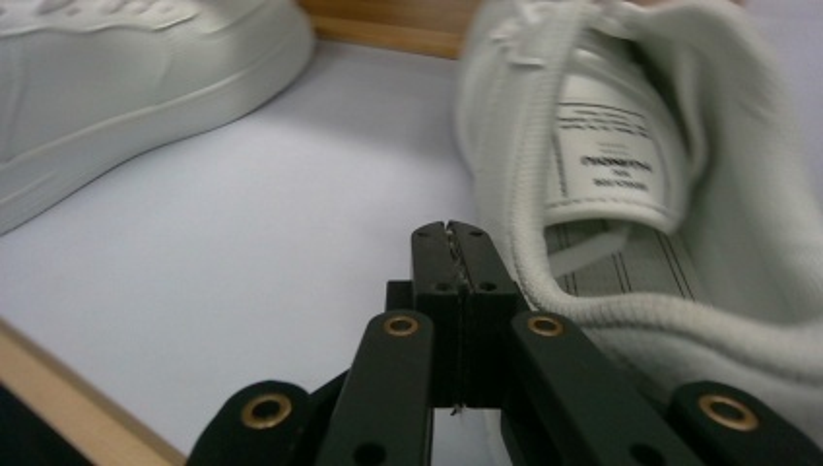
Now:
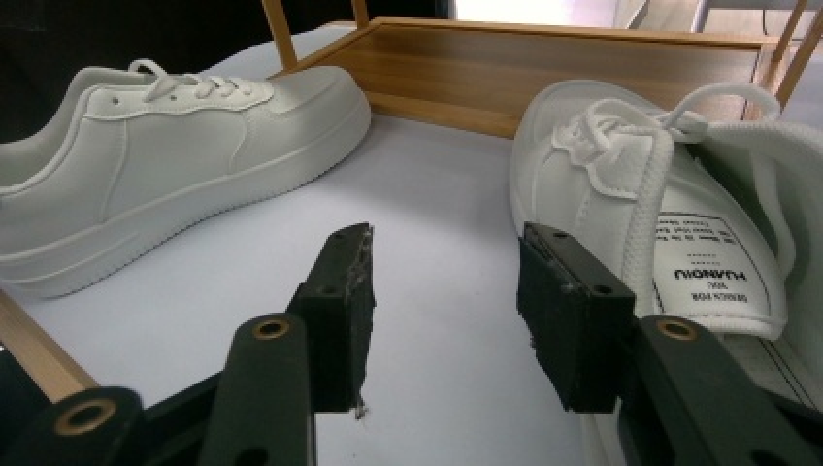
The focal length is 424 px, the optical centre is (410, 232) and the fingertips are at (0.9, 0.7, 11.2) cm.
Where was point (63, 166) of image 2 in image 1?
out of view
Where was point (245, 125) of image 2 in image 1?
[167, 46]
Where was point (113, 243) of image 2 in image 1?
[26, 185]
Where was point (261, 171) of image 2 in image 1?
[193, 101]
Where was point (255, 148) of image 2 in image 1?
[183, 73]
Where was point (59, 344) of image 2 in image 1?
out of view
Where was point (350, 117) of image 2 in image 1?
[289, 39]
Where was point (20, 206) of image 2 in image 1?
out of view
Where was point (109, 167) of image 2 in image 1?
[4, 95]
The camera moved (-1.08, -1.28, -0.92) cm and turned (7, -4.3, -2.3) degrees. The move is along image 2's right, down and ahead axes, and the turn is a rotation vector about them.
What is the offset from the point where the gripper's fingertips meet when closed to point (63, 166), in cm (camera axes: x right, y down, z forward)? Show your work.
Match in image 1: out of view, so can't triangulate
Estimated depth ≈ 23.5 cm
Right of the camera ≈ -19.5 cm
Down from the camera ≈ -3.7 cm
From the fingertips = (right, down, depth) - fingertips = (-19.5, -3.7, 23.5) - (0.9, 0.7, 11.2) = (-20.4, -4.4, 12.3) cm
Is that point where the fingertips would close? no
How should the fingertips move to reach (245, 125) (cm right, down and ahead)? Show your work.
Match in image 1: (167, 46)
Lens distortion: small
With the camera's turn undone = (167, 46) rotated by (-7, 4.3, 2.3) degrees = (223, 102)
Shift in y = 102 - 125 = -23 px
Pixels from centre = 102 - 232 = -130 px
Depth = (focal length * move down - pixels from centre * move ahead) / shift = (424 * (-1.28) - (-130) * (-0.92)) / (-23) = (-542.72 - 119.6) / (-23) = -662.32 / (-23) = 28.8 cm
Right of the camera = (x - centre x) * depth / focal length = (245 - 410) * 28.8 / 424 = -11.2 cm
Down from the camera = (y - centre y) * depth / focal length = (125 - 232) * 28.8 / 424 = -7.3 cm
From the fingertips = (right, down, depth) - fingertips = (-11.2, -7.3, 28.8) - (0.9, 0.7, 11.2) = (-12.1, -8.0, 17.6) cm
Is that point where the fingertips would close? no
